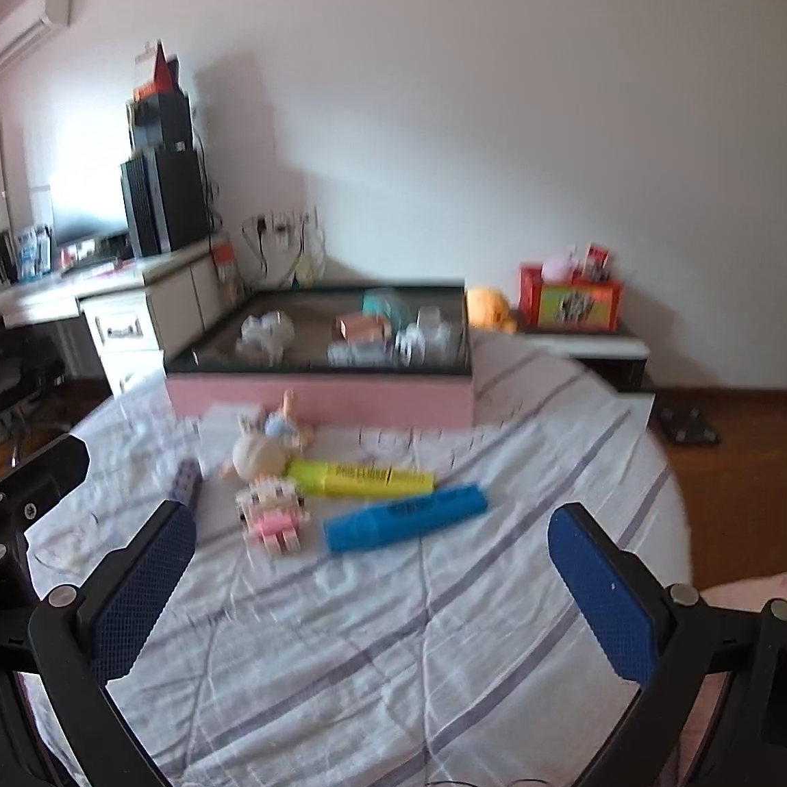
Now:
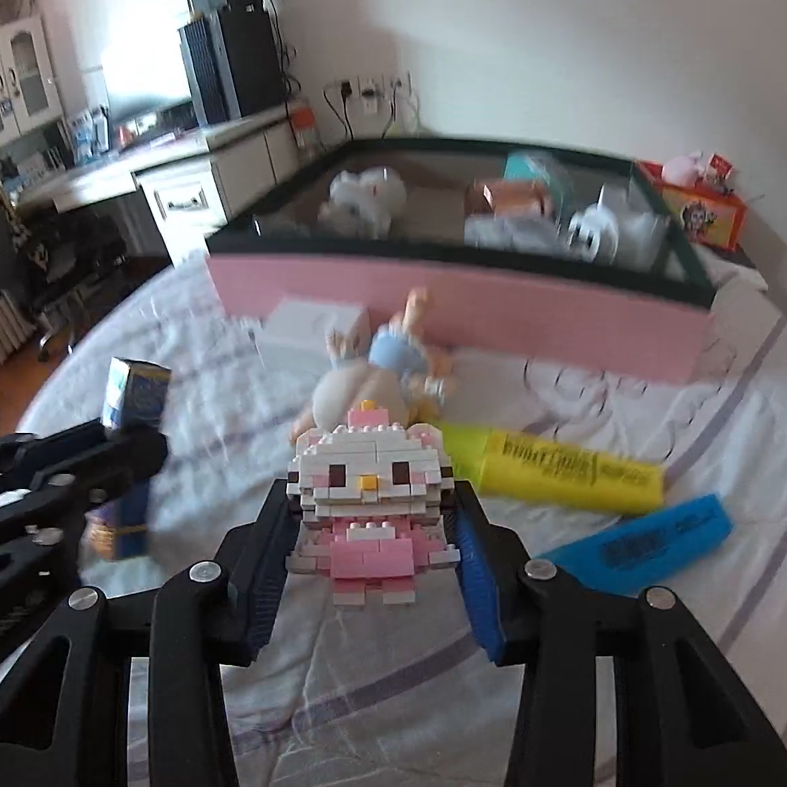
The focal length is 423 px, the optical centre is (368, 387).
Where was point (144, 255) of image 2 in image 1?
[79, 378]
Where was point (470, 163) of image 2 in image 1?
[341, 302]
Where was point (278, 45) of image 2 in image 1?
[204, 182]
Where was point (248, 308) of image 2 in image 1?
[191, 410]
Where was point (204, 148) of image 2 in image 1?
[140, 281]
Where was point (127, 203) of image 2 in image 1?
[66, 326]
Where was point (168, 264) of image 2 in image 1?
[107, 387]
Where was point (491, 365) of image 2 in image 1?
[339, 434]
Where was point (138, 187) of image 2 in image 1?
[80, 312]
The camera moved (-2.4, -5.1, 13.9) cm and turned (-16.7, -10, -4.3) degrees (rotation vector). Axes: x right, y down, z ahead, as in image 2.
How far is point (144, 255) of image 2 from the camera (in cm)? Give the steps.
In image 1: (79, 378)
Lens distortion: too large to triangulate
Estimated depth ≈ 206.7 cm
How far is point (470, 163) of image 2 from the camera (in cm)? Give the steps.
In image 1: (341, 302)
Lens distortion: too large to triangulate
Estimated depth ≈ 35.2 cm
